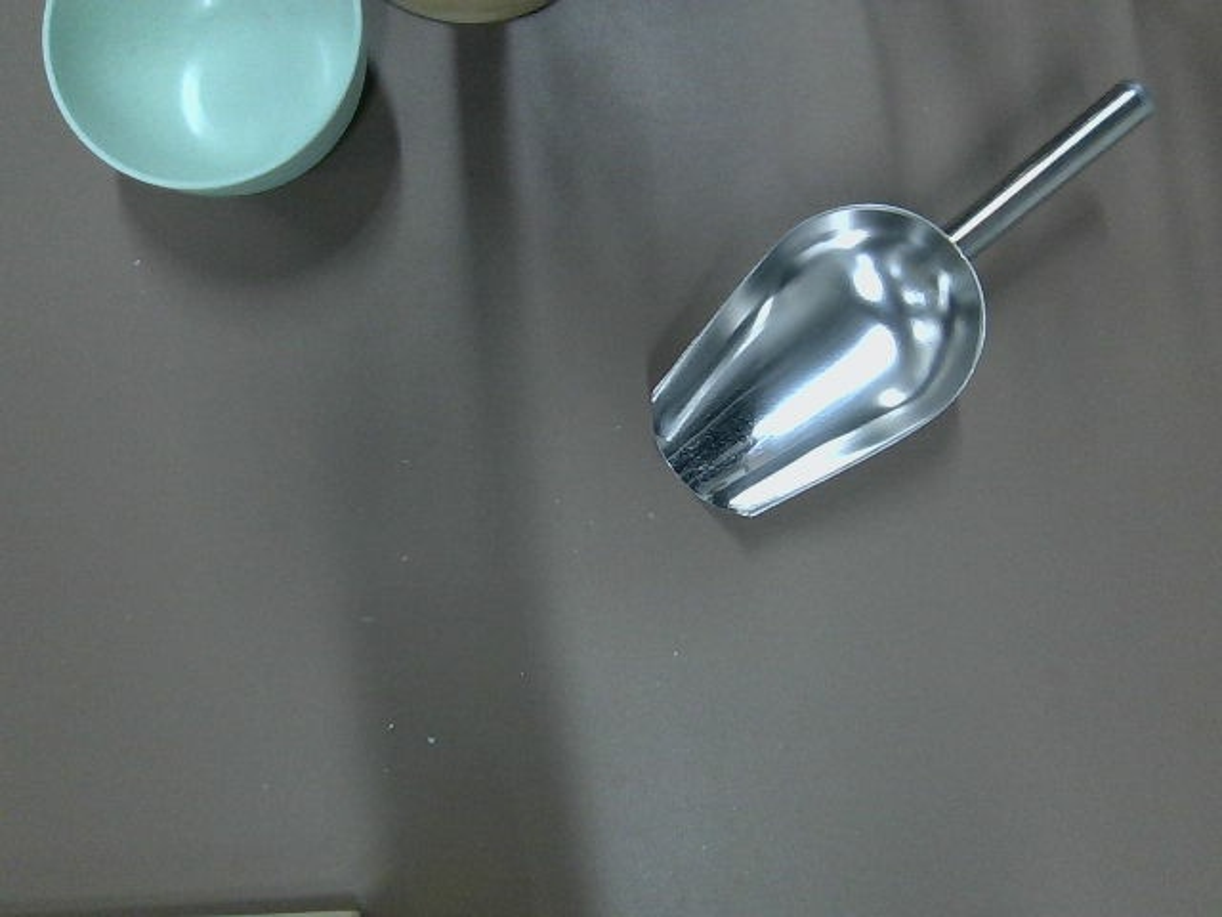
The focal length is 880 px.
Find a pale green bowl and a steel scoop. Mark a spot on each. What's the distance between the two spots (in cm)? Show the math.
Pale green bowl: at (201, 88), depth ≈ 41.0 cm
Steel scoop: at (820, 362), depth ≈ 38.2 cm
Offset across the image ≈ 31.0 cm
Depth offset = 41.0 − 38.2 = 2.8 cm
Distance = √(offset across the image² + depth offset²) = √(31.0² + 2.8²) = 31.1 cm
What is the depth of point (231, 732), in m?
0.404
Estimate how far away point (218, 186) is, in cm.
36.3
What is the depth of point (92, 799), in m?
0.405
